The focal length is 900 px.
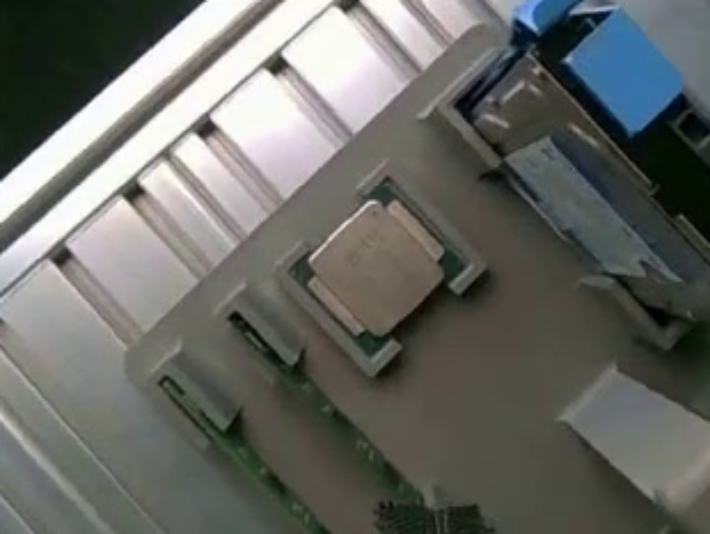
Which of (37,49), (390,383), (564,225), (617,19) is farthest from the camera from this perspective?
(37,49)

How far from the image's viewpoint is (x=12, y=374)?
384mm

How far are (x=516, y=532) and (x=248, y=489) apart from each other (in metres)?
0.110

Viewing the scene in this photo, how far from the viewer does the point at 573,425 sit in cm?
36.0

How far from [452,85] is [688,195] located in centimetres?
15.7

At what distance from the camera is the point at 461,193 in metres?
0.367

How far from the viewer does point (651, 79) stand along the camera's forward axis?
0.703ft

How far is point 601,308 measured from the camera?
1.212ft

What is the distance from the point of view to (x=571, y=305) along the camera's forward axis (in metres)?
0.369

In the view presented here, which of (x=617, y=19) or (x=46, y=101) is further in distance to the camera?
(x=46, y=101)

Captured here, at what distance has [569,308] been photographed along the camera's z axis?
369mm

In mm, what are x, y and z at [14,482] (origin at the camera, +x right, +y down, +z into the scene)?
(-141, 89, 386)

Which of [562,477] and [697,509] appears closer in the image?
[697,509]

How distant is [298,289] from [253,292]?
2.2 cm

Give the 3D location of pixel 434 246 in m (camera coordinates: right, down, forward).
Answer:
(0.031, -0.009, 0.356)

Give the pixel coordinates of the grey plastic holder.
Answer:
(527, 377)

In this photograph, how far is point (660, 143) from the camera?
0.719ft

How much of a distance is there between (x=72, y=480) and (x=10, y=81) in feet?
3.076
